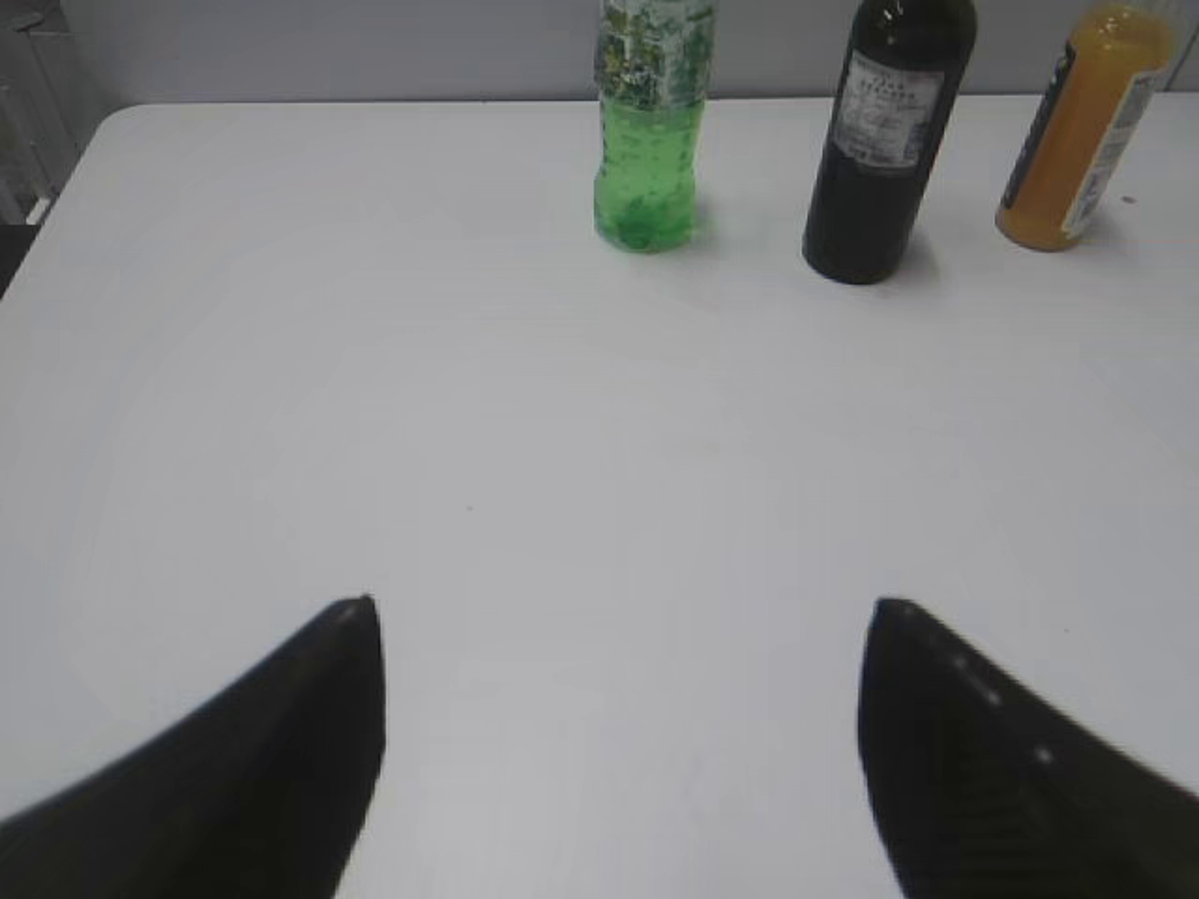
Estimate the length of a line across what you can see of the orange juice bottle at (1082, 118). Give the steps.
Actual size: about 5.0 cm
Opposite edges: (1042, 98), (1128, 142)
Apparent size = sqrt((1128 - 1042)^2 + (142 - 98)^2) = 97 px
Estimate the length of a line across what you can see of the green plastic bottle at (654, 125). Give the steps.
Actual size: about 5.3 cm
Opposite edges: (601, 121), (700, 129)
Apparent size = sqrt((700 - 601)^2 + (129 - 121)^2) = 99 px
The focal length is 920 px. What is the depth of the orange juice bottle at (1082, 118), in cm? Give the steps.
Depth = focal length * actual size / apparent size = 920 * 5.0 / 97 = 47.4 cm
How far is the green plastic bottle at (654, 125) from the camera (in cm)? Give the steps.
Depth = focal length * actual size / apparent size = 920 * 5.3 / 99 = 49.3 cm
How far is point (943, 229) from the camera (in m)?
0.55
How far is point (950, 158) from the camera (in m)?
0.61
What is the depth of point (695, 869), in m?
0.29
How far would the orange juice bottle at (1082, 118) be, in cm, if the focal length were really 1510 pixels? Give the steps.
Depth = focal length * actual size / apparent size = 1510 * 5.0 / 97 = 77.8 cm
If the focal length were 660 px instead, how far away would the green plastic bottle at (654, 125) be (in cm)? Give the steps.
Depth = focal length * actual size / apparent size = 660 * 5.3 / 99 = 35.3 cm
